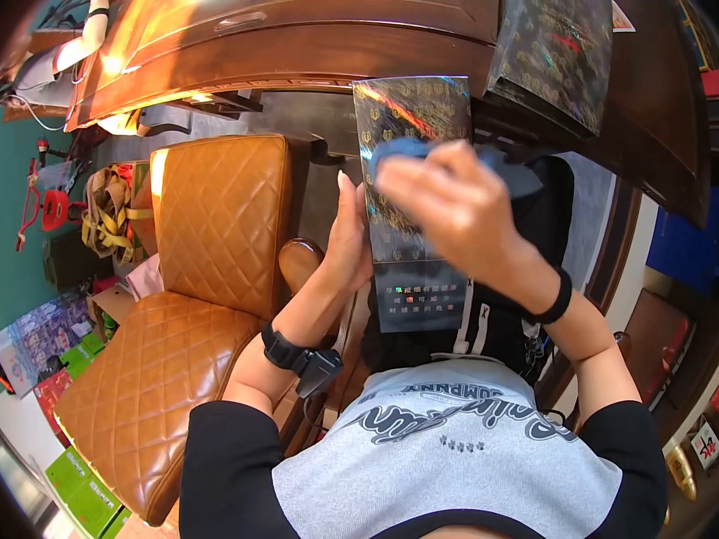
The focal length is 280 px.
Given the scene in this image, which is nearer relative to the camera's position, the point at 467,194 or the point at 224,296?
the point at 467,194

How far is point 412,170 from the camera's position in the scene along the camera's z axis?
196 mm

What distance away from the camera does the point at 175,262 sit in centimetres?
65.4

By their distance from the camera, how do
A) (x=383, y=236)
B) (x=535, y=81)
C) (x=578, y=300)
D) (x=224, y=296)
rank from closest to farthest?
(x=535, y=81), (x=578, y=300), (x=383, y=236), (x=224, y=296)

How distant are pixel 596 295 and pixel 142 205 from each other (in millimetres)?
2036

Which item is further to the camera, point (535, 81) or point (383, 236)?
point (383, 236)

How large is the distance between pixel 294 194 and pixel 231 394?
438mm

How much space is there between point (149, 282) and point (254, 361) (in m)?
0.80

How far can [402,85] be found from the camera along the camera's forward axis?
0.641ft

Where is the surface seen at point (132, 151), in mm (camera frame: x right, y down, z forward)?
(-1377, -705, 1125)

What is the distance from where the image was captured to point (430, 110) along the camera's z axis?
20.4cm

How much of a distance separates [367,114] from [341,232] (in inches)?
4.43

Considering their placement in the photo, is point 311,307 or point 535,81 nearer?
point 535,81

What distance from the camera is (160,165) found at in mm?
578

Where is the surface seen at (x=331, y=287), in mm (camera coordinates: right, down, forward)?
(-30, 19, 292)

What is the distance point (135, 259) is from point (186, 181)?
2.633 ft

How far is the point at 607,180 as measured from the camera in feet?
2.38

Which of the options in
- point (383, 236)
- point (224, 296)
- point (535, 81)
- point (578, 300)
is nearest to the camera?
point (535, 81)

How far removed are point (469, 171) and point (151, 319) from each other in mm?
747

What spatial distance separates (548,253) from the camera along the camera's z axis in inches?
17.37

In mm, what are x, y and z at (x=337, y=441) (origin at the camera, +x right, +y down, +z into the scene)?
(-18, 134, 185)

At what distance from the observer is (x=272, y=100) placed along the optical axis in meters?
0.90

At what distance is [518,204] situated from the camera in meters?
0.45
